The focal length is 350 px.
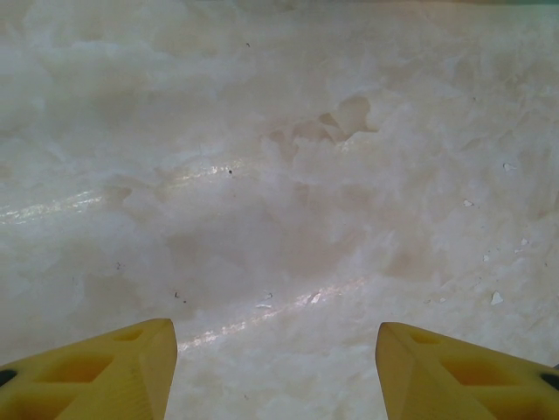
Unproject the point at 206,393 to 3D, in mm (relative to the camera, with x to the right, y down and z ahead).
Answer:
(-43, 115, 217)

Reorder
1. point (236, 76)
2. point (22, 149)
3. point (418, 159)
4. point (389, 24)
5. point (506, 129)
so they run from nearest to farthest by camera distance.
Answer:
point (22, 149) < point (236, 76) < point (389, 24) < point (418, 159) < point (506, 129)

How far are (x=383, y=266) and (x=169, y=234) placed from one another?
154 millimetres

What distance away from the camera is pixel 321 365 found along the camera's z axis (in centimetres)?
24.5

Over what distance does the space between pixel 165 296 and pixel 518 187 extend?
0.30 m

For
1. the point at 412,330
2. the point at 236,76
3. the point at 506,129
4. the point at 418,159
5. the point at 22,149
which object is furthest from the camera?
the point at 506,129

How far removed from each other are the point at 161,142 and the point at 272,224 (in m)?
0.08

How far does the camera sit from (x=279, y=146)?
214 mm

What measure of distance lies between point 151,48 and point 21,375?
16.8 cm

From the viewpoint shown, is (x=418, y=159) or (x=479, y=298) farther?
(x=479, y=298)

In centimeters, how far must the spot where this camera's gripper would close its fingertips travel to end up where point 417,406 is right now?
3.8

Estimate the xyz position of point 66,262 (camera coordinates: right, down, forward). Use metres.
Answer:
(-0.110, 0.026, 0.180)

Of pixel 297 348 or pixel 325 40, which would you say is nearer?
pixel 325 40

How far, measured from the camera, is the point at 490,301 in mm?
300

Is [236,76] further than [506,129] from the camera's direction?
No

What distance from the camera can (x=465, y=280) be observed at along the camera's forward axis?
0.29 m

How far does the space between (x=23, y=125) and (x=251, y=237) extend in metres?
0.13

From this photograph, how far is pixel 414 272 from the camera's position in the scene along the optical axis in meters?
0.27

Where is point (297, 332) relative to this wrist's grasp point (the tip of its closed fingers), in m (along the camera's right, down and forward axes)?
(0.015, 0.048, 0.142)

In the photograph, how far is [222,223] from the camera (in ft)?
0.68

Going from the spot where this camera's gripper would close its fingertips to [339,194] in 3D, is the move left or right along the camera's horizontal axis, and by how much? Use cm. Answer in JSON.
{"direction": "right", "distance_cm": 4.4}

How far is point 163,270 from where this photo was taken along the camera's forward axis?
199 millimetres

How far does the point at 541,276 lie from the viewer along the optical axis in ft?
1.05

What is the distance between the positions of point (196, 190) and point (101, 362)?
0.447ft

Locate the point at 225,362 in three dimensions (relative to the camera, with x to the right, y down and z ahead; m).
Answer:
(-0.031, 0.096, 0.219)

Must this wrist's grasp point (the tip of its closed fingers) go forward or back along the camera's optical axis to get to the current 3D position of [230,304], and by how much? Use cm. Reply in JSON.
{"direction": "forward", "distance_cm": 12.2}

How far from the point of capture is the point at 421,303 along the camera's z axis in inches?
10.70
